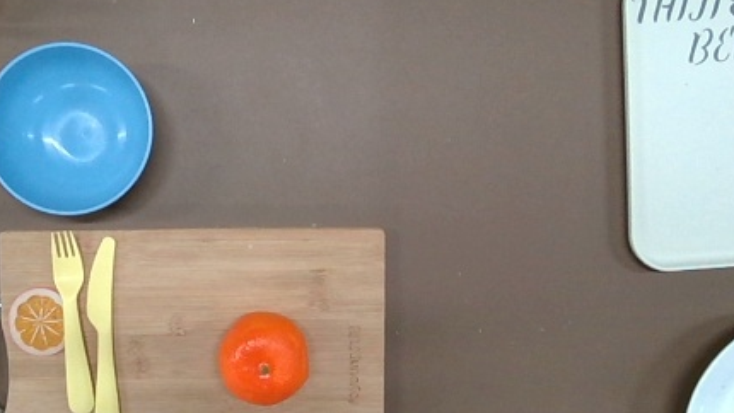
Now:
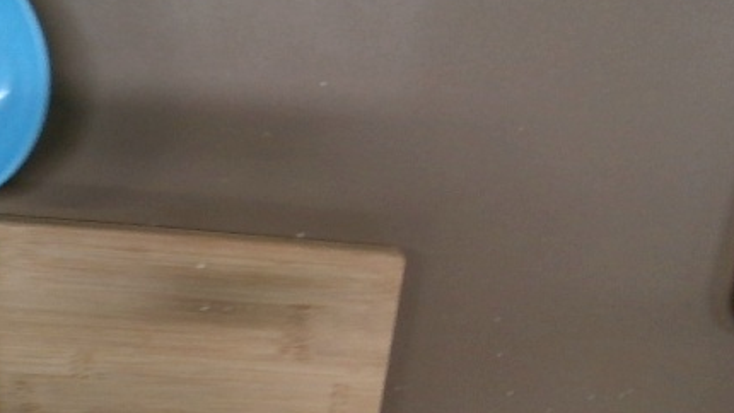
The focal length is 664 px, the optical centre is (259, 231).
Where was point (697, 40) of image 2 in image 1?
[551, 73]
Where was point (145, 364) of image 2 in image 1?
[218, 321]
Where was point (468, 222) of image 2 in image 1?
[425, 205]
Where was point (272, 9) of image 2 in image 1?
[279, 83]
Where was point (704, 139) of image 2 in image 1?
[574, 134]
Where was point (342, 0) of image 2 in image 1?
[321, 74]
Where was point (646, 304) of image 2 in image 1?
[564, 254]
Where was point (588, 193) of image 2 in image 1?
[503, 178]
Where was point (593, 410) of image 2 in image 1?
[545, 339]
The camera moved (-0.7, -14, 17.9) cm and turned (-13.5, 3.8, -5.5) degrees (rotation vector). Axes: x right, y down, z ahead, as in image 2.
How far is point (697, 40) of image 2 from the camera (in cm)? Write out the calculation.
Same point in image 1: (551, 73)
Lens distortion: small
With the camera's turn undone = (551, 73) rotated by (13.5, -3.8, 5.5) degrees = (544, -68)
Parallax in x = 544 − 697 = -153 px
Pixels from centre = 544 − 259 = 285 px
Depth = (focal length × move right − pixels from centre × move ahead) ÷ parallax = (664 × (-0.7) − 285 × 17.9) ÷ (-153) = (-464.8 − 5101.5) ÷ (-153) = -5566.3 ÷ (-153) = 36.4 cm
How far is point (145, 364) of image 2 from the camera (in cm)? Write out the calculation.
Same point in image 1: (218, 321)
Lens distortion: small
With the camera's turn undone = (218, 321) rotated by (13.5, -3.8, 5.5) degrees = (173, 158)
Parallax in y = 158 − 364 = -206 px
Pixels from centre = 158 − 231 = -73 px
Depth = (focal length × move down − pixels from centre × move ahead) ÷ parallax = (664 × (-14) − (-73) × 17.9) ÷ (-206) = (-9296 − (-1306.7)) ÷ (-206) = -7989.3 ÷ (-206) = 38.8 cm
